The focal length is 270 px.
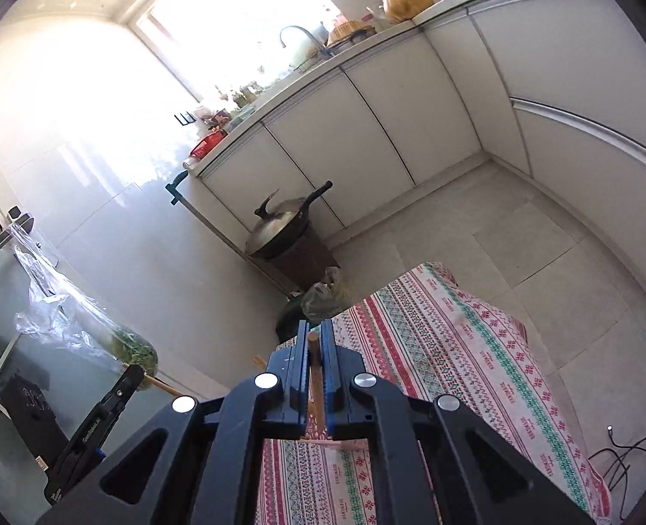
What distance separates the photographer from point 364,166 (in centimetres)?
110.4

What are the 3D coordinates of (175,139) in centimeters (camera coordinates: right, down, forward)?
(-72.2, -60.7, 106.2)

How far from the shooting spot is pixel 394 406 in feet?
0.214

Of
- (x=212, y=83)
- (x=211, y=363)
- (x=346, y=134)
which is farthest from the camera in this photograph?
(x=212, y=83)

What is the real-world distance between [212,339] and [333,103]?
98.5cm

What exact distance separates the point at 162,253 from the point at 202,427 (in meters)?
0.852

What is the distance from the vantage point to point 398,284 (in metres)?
0.587

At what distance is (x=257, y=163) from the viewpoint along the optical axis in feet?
3.547

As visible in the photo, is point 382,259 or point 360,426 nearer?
point 360,426

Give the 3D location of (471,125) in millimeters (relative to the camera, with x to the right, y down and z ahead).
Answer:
(681, -620, 956)

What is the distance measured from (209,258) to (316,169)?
1.907 ft

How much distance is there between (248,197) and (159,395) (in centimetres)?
93.9

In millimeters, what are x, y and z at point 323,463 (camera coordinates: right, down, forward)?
(3, 363, 381)

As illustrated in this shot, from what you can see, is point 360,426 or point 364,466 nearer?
point 360,426

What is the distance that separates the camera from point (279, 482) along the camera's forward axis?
387 millimetres

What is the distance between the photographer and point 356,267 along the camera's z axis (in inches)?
46.28

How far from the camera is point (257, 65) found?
4.162 ft

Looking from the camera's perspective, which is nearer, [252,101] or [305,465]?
[305,465]

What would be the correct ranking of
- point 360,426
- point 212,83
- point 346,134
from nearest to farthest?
point 360,426
point 346,134
point 212,83

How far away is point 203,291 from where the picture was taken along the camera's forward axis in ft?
2.790

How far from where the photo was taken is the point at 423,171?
43.88 inches

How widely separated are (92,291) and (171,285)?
0.294 meters

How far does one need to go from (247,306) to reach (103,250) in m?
0.595
